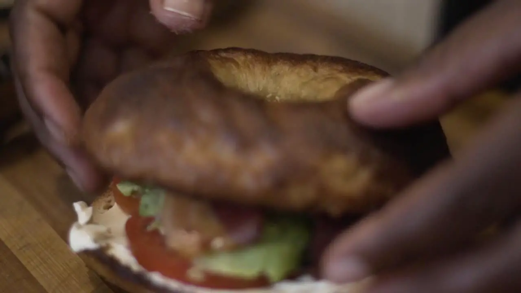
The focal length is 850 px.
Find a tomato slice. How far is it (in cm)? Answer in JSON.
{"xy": [174, 261], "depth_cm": 26.7}
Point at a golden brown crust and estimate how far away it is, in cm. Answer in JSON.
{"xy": [255, 132], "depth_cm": 23.8}
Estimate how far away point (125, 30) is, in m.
0.38
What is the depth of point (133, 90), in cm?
25.1
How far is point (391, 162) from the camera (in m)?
0.25
